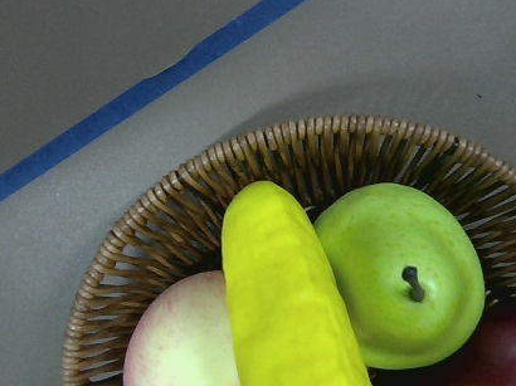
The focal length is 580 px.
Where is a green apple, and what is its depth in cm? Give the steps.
Position in the image: (405, 262)
Edges: (375, 183), (440, 359)
Size in the image = √((440 − 375)² + (359 − 183)²) = 188 px
Actual size ≈ 7.0 cm
Distance from the camera = focal length × actual size / size in the image = 580 × 7.0 / 188 = 21.6 cm
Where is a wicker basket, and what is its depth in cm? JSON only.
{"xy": [164, 240], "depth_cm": 24.5}
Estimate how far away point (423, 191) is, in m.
0.25
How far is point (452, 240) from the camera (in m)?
0.21
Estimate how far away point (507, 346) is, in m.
0.23
